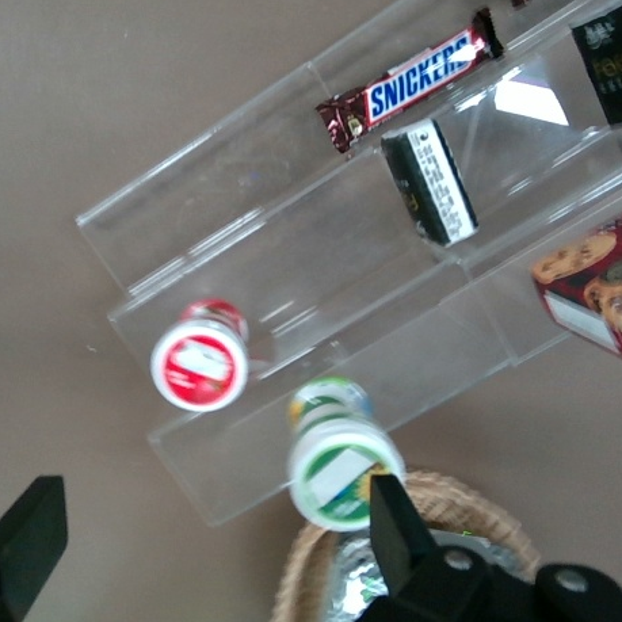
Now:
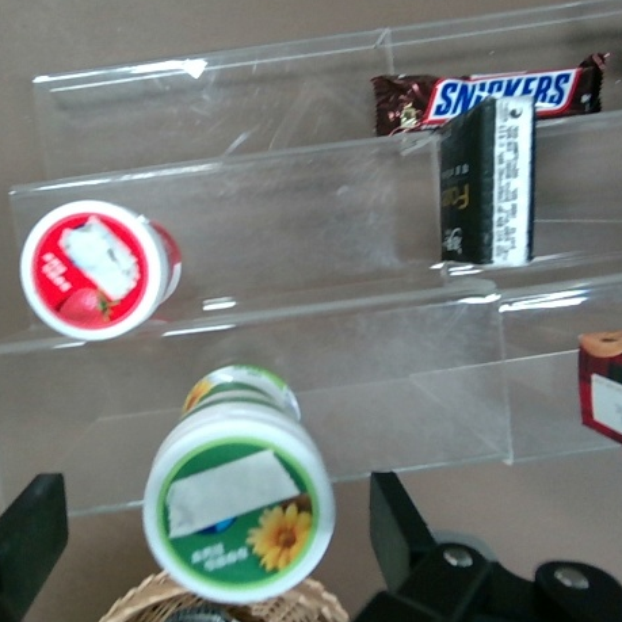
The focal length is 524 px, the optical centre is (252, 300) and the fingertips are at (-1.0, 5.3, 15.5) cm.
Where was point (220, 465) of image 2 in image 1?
[327, 465]
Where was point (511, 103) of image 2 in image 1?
[418, 131]
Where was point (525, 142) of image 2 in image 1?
[439, 152]
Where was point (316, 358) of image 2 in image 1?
[360, 354]
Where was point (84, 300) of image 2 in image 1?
[203, 388]
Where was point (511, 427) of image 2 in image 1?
[508, 340]
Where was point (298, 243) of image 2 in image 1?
[316, 266]
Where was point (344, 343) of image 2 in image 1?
[374, 338]
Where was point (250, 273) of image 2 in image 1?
[292, 302]
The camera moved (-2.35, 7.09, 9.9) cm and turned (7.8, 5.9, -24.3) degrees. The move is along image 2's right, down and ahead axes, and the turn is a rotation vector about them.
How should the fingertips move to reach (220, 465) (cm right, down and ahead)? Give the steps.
Same point in image 1: (327, 465)
Lens distortion: small
With the camera's turn undone = (327, 465) rotated by (-7.8, -5.9, 24.3) degrees = (183, 551)
Parallax in y = 551 - 465 = 86 px
Pixels from centre = 551 - 300 = 251 px
Depth = (focal length * move down - pixels from centre * move ahead) / parallax = (524 * 7.09 - 251 * 9.9) / 86 = (3715.16 - 2484.9) / 86 = 1230.26 / 86 = 14.3 cm
Right of the camera = (x - centre x) * depth / focal length = (220 - 252) * 14.3 / 524 = -0.9 cm
Down from the camera = (y - centre y) * depth / focal length = (465 - 300) * 14.3 / 524 = 4.5 cm
Offset = (right, down, depth) - fingertips = (-0.9, 4.5, 14.3) - (-1.0, 5.3, 15.5) = (0.1, -0.8, -1.2) cm
Would the fingertips close on that exact spot? yes
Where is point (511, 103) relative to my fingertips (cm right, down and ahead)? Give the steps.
Same point in image 1: (418, 131)
Lens distortion: small
With the camera's turn undone = (418, 131) rotated by (-7.8, -5.9, 24.3) degrees = (395, 276)
Parallax in y = 276 - 103 = 173 px
Pixels from centre = 276 - 300 = -24 px
Depth = (focal length * move down - pixels from centre * move ahead) / parallax = (524 * 7.09 - (-24) * 9.9) / 173 = (3715.16 - (-237.6)) / 173 = 3952.76 / 173 = 22.8 cm
Right of the camera = (x - centre x) * depth / focal length = (511 - 252) * 22.8 / 524 = 11.3 cm
Down from the camera = (y - centre y) * depth / focal length = (103 - 300) * 22.8 / 524 = -8.6 cm
Offset = (right, down, depth) - fingertips = (11.3, -8.6, 22.8) - (-1.0, 5.3, 15.5) = (12.3, -13.9, 7.3) cm
Would the fingertips close on that exact spot? no
